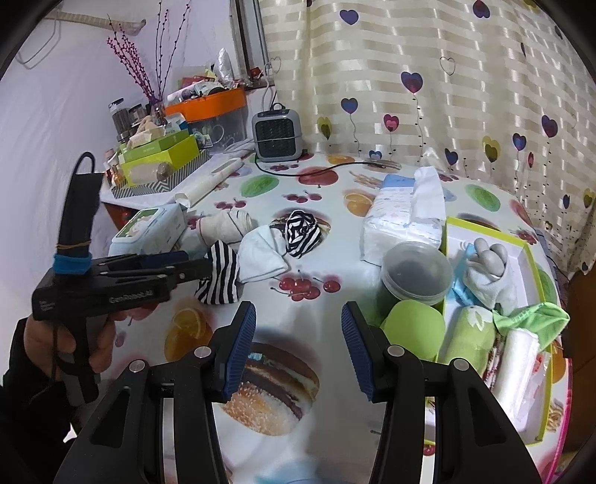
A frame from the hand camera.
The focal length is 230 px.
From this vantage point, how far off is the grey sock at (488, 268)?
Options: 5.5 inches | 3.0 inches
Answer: 5.5 inches
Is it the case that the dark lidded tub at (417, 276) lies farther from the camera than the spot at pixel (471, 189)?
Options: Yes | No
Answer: No
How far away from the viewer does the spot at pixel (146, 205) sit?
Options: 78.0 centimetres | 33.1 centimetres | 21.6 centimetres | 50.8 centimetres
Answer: 50.8 centimetres
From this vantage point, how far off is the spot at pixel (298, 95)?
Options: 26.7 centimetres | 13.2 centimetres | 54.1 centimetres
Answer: 54.1 centimetres
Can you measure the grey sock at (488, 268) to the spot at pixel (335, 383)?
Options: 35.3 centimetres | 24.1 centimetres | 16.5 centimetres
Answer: 16.5 centimetres
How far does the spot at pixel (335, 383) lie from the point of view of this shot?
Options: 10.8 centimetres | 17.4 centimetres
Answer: 17.4 centimetres
